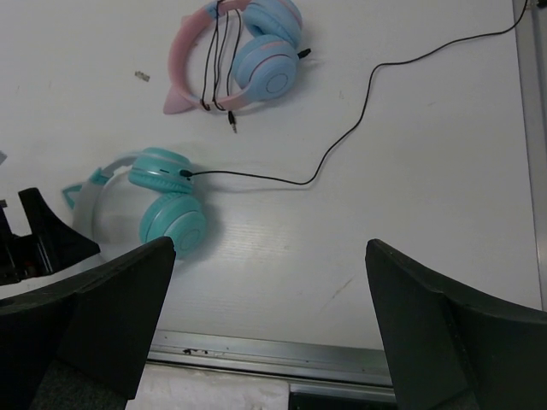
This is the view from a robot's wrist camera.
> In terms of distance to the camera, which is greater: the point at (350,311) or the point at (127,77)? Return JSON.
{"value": "point at (127,77)"}
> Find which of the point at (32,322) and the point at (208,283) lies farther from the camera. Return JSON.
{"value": "point at (208,283)"}
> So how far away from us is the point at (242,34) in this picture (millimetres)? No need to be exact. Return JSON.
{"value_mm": 521}
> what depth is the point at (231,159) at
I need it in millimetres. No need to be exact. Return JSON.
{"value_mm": 484}
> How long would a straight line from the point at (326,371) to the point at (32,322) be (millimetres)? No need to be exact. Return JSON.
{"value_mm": 402}
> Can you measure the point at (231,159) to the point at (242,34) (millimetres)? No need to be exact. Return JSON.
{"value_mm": 204}
